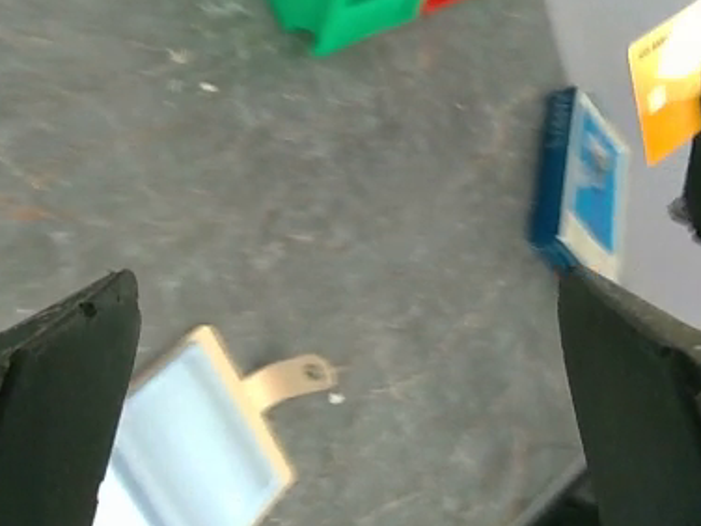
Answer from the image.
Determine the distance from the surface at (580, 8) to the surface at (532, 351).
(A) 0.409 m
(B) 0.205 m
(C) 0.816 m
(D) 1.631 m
(A)
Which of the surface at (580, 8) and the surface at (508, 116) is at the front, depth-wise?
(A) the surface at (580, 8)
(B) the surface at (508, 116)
(B)
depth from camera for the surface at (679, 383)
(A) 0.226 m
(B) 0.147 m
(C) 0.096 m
(C)
